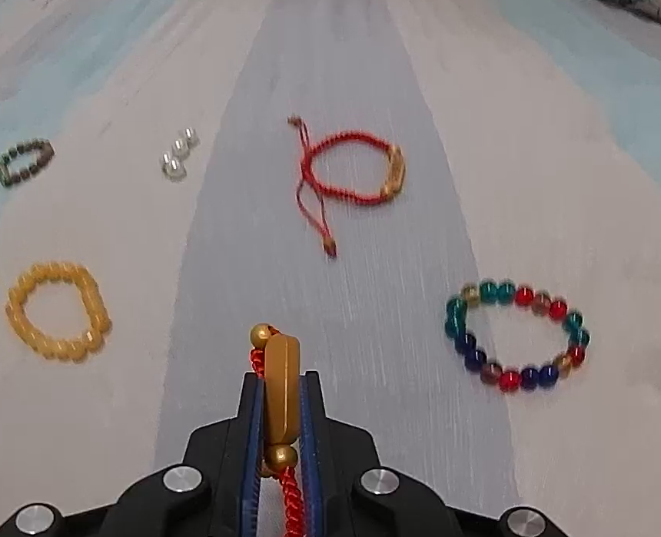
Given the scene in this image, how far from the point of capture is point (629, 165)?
0.279m

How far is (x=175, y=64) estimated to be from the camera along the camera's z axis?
41.3 cm

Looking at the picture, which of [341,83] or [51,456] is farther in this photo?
[341,83]

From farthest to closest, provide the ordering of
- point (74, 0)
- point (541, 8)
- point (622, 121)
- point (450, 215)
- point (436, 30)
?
1. point (74, 0)
2. point (541, 8)
3. point (436, 30)
4. point (622, 121)
5. point (450, 215)

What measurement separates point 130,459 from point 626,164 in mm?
344

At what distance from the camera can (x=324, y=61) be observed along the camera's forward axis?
0.388 metres

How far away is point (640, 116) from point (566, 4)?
0.335 metres

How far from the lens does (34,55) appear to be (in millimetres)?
514

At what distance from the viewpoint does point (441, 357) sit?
0.662 ft

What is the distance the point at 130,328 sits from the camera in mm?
215

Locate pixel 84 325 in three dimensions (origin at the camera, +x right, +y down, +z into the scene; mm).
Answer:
(-125, 29, 217)

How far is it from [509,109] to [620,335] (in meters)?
0.195

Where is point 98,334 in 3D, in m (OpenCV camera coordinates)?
(-0.112, 0.032, 0.210)

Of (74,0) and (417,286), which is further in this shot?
(74,0)

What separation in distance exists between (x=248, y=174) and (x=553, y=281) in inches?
7.28

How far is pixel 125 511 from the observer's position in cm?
6.2

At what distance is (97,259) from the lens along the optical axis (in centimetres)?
24.5

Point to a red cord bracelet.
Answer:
(283, 449)
